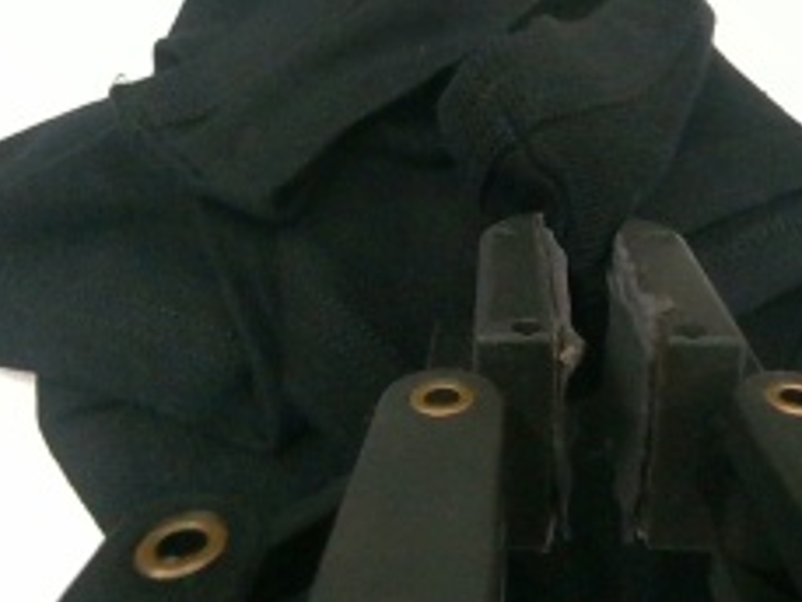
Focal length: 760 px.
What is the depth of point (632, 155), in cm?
13.0
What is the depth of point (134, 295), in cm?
16.0
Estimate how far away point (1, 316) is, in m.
0.159
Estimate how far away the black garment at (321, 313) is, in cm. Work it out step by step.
True size ≈ 16.0 cm
Edge pixels: (84, 500), (706, 12)
Size in the image = √((706 - 84)² + (500 - 12)²) = 791 px
Distance from the camera = focal length × true size / size in the image = 760 × 16.0 / 791 = 15.4 cm
